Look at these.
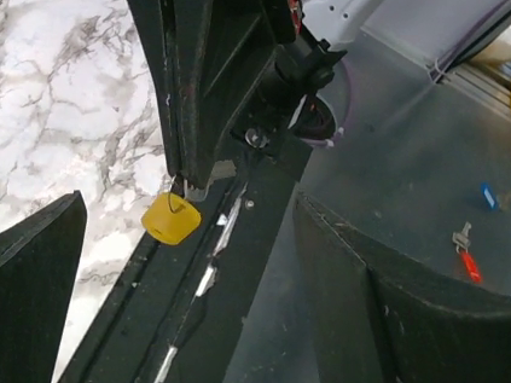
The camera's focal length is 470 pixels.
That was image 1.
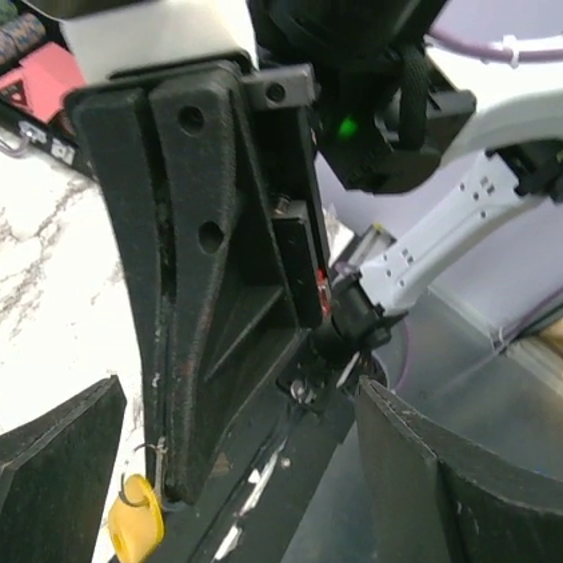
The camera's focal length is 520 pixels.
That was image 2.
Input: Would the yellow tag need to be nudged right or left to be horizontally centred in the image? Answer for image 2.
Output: right
